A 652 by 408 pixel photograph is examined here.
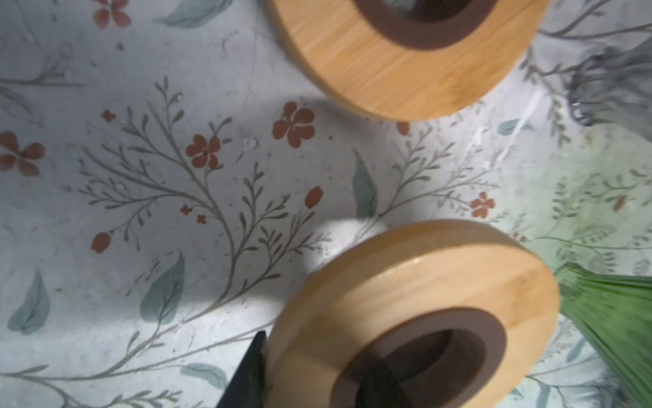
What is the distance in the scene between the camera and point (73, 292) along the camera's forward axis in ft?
0.310

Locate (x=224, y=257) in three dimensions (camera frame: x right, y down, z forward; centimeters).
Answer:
(-4.3, 2.1, 10.8)

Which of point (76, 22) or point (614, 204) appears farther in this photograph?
point (614, 204)

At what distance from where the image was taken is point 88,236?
91 mm

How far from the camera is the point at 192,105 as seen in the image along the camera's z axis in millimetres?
91

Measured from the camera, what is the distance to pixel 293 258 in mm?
117

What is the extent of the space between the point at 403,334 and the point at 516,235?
0.118 meters

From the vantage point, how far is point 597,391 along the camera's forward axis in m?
0.217

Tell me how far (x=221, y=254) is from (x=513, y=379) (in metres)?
0.121

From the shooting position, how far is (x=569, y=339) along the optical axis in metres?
0.191

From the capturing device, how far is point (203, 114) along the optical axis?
3.63 inches

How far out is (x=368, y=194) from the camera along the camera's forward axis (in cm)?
12.0

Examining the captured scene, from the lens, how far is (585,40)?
133mm

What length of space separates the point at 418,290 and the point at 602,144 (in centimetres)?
16.4

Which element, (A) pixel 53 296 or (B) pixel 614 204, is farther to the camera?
(B) pixel 614 204

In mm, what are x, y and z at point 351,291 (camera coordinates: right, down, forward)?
(6, 19, 62)

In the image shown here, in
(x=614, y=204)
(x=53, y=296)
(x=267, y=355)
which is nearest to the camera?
(x=267, y=355)

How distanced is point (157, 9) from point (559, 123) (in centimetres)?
18.7

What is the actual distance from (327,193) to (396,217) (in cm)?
3.7

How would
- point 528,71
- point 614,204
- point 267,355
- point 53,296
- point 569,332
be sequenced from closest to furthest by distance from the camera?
point 267,355, point 53,296, point 528,71, point 614,204, point 569,332

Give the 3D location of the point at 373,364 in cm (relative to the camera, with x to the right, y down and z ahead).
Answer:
(1.3, 4.2, 7.5)

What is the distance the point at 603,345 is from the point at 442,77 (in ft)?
0.501

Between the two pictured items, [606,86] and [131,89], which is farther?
[606,86]
